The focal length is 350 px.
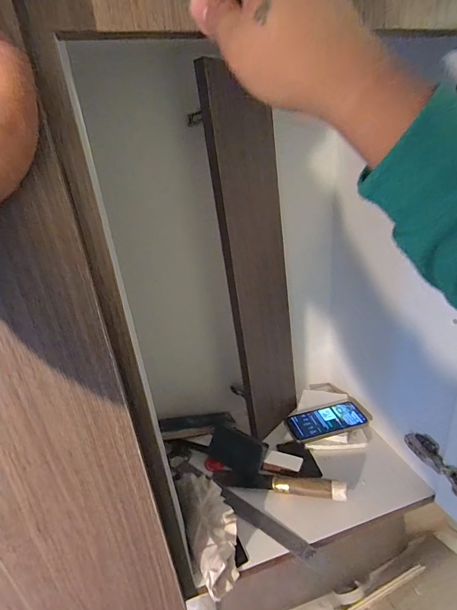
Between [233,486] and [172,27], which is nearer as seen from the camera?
[172,27]

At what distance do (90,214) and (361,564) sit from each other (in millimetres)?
1191

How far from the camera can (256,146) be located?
0.607 meters

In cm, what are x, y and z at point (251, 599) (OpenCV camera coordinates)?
(6.9, 85.6, 95.0)

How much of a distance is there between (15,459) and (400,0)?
522 mm

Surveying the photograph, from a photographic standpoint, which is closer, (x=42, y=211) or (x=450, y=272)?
(x=450, y=272)

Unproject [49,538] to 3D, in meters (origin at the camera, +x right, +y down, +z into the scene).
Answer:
(-0.186, 0.243, 0.353)

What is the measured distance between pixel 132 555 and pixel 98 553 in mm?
40

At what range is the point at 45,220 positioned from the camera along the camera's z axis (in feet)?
0.866

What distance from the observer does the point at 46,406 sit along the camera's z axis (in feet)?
1.010

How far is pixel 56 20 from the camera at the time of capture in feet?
0.810

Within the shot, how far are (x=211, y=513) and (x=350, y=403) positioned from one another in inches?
15.21

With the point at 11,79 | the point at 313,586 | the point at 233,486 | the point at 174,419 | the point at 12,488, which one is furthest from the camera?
the point at 313,586

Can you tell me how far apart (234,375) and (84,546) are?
45.4 cm

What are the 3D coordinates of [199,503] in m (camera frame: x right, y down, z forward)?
(-0.047, 0.323, 0.544)

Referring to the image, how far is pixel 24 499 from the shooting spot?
33.1cm

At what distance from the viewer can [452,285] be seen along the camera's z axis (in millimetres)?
227

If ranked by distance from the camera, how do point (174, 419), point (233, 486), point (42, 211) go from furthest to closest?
point (174, 419) > point (233, 486) > point (42, 211)

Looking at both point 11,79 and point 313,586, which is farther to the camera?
point 313,586

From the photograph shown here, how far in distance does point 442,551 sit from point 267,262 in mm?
1042

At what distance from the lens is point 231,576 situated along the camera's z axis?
0.487 m

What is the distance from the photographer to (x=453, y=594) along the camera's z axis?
855mm

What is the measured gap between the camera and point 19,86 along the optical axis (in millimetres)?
206
